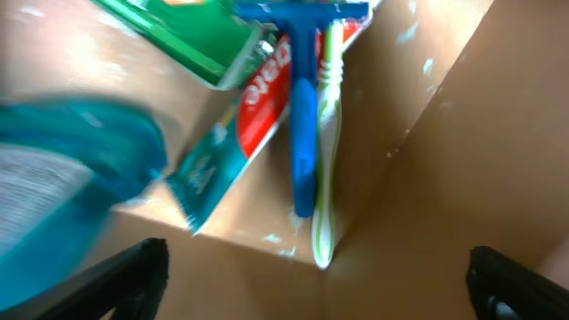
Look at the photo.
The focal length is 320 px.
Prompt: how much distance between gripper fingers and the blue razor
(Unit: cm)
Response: From the end effector fingertips to the blue razor it is 7.3 cm.

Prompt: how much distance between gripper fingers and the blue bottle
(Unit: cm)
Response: From the end effector fingertips to the blue bottle it is 10.3 cm.

